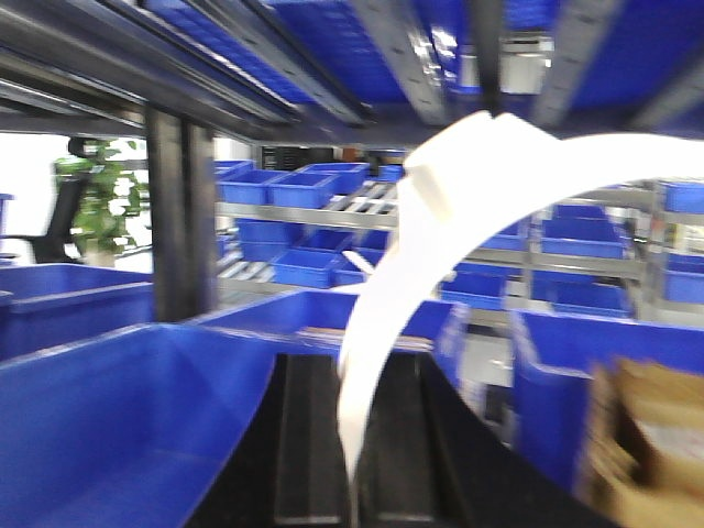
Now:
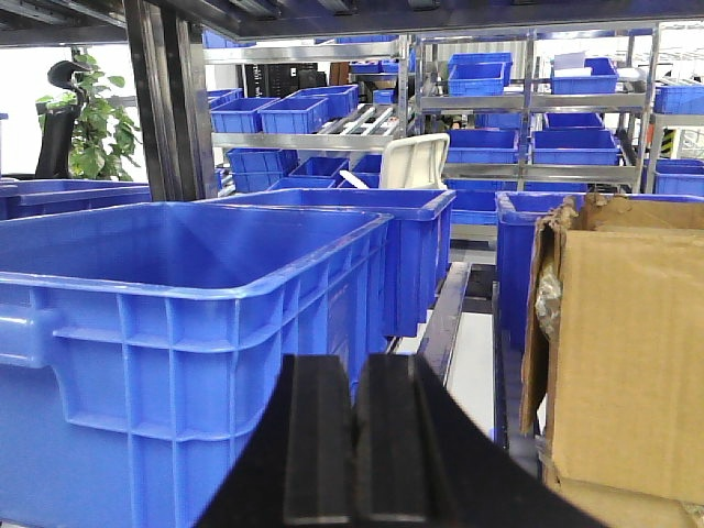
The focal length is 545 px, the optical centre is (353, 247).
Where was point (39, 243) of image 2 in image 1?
[20, 393]
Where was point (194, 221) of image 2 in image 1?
[191, 348]
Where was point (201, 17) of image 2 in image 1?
[217, 125]
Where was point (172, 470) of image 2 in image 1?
out of view
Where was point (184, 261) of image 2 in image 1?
[177, 389]
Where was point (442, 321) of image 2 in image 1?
hidden
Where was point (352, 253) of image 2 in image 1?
hidden
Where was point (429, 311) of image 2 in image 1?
hidden
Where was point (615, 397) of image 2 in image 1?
out of view
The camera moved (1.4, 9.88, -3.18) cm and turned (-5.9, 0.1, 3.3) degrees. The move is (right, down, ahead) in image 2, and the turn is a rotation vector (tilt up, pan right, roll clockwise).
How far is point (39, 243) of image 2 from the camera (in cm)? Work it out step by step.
In image 1: (20, 393)
Lens distortion: small
With the camera's turn undone = (20, 393) rotated by (5.9, -0.1, -3.3) degrees = (34, 353)
Parallax in y = 353 - 243 = 110 px
Pixels from centre = 353 - 247 = 106 px
Depth = (focal length · move down - pixels from centre · move ahead) / parallax = (545 · 9.88 - 106 · (-3.18)) / 110 = (5384.6 - (-337.08)) / 110 = 5721.68 / 110 = 52.0 cm
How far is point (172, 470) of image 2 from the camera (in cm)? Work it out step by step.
In image 1: out of view, so can't triangulate
Depth by eye ≈ 29.7 cm
